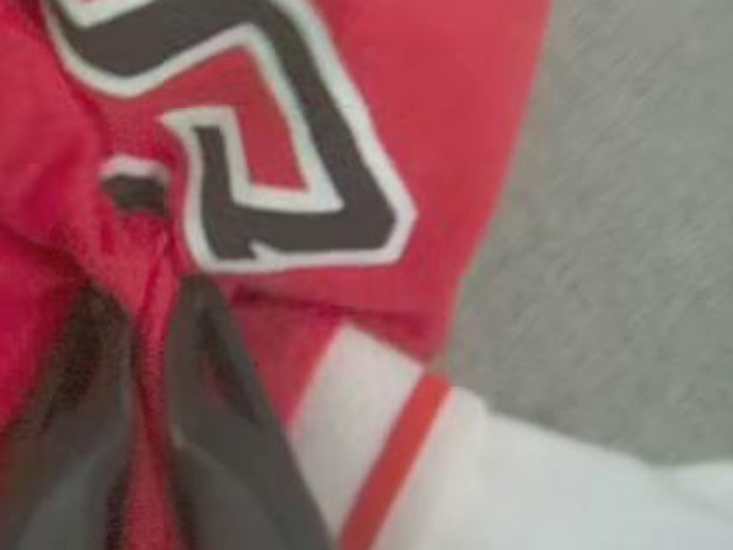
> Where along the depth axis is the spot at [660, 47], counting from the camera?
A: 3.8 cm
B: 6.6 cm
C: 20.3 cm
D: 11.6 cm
C
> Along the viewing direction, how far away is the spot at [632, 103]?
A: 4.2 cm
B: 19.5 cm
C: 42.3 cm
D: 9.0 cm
B
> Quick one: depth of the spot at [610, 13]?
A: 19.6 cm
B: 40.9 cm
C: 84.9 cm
A
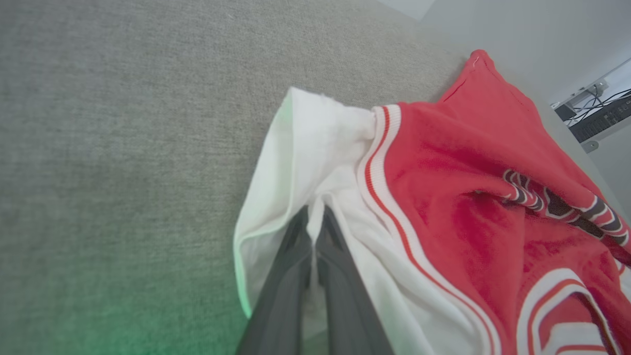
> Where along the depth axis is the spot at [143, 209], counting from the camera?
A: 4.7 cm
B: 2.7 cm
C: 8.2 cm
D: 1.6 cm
C
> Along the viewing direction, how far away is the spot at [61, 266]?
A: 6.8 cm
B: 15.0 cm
A
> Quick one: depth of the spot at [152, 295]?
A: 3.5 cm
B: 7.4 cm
B
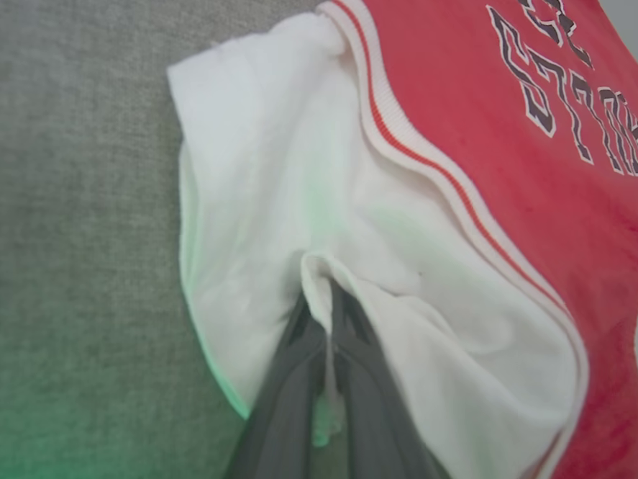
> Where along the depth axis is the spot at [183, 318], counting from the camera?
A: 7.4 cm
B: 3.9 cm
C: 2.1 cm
A
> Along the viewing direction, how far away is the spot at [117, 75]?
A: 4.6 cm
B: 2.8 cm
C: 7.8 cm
C
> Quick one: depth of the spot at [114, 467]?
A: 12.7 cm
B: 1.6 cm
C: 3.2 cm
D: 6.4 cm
D
